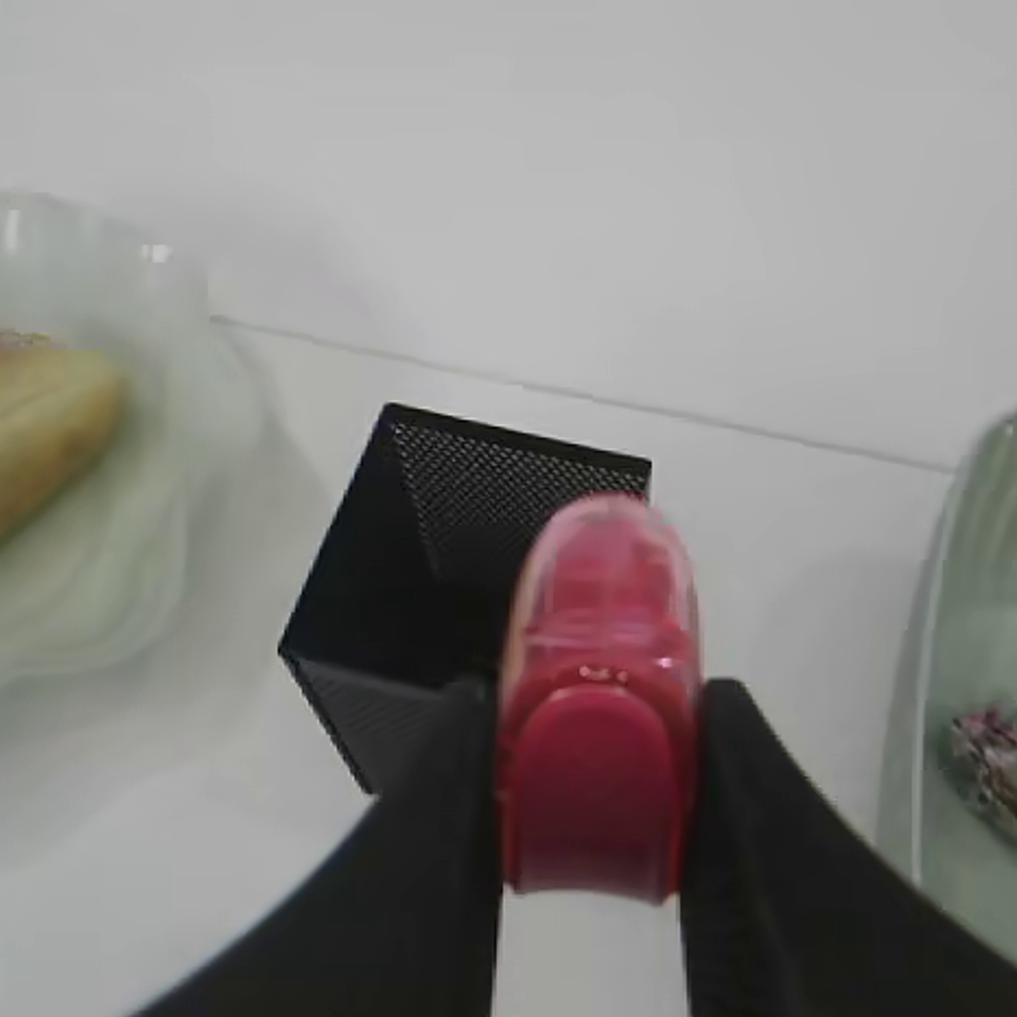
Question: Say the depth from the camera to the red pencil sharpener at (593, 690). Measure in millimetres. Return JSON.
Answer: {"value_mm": 99}

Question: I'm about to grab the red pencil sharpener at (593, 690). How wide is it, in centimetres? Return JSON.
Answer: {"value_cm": 1.9}

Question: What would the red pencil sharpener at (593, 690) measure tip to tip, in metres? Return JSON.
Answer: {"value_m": 0.044}

